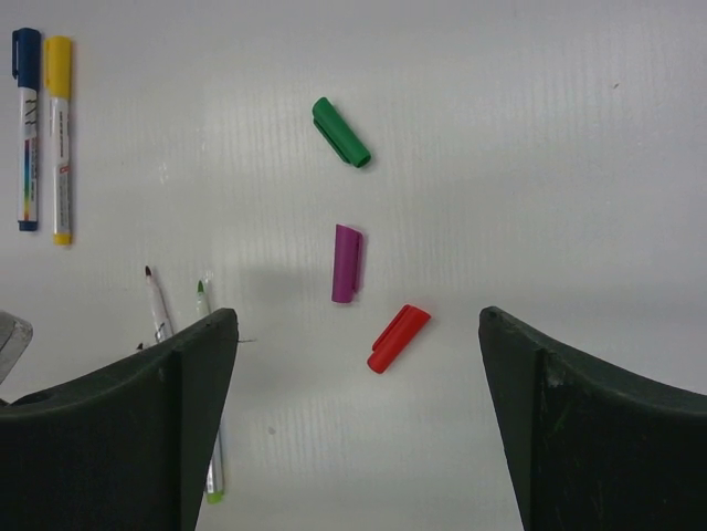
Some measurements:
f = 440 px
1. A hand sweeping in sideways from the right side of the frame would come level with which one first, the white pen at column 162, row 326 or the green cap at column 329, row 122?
The green cap
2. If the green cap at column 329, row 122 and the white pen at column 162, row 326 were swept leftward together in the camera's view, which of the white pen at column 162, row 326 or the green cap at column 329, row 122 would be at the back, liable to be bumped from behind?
The green cap
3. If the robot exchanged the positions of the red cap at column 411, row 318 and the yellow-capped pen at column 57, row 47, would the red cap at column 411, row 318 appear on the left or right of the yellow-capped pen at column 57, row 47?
Left
